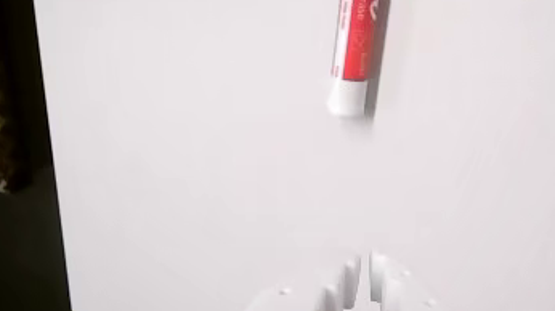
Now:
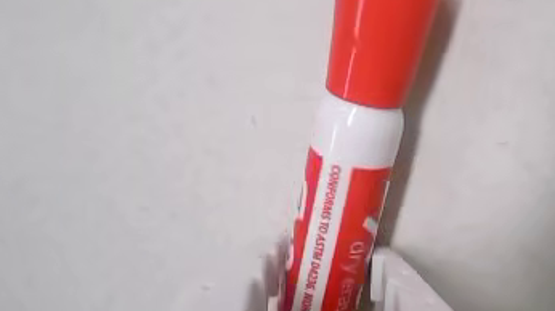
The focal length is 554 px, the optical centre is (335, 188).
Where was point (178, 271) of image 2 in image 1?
[294, 26]
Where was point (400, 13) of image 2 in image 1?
out of view
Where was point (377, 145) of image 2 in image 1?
out of view
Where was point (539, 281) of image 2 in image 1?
out of view
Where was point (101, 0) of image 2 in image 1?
out of view
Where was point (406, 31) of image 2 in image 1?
out of view
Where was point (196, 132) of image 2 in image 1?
out of view
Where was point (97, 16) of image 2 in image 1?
out of view
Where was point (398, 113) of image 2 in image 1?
out of view
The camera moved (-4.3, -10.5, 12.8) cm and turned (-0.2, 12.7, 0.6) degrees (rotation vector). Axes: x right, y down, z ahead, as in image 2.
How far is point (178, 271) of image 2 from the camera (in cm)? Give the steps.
In image 1: (294, 26)
Lens distortion: small
Corrected for the turn = (294, 26) rotated by (0.2, -12.7, -0.6) degrees = (164, 18)
Parallax in y = 18 - 271 = -253 px
Pixels from centre = 18 - 188 = -170 px
Depth = (focal length * move down - pixels from centre * move ahead) / parallax = (554 * (-10.5) - (-170) * 12.8) / (-253) = (-5817 - (-2176)) / (-253) = -3641 / (-253) = 14.4 cm
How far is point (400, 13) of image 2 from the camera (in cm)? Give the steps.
In image 1: out of view, so can't triangulate
Depth ≈ 9.3 cm
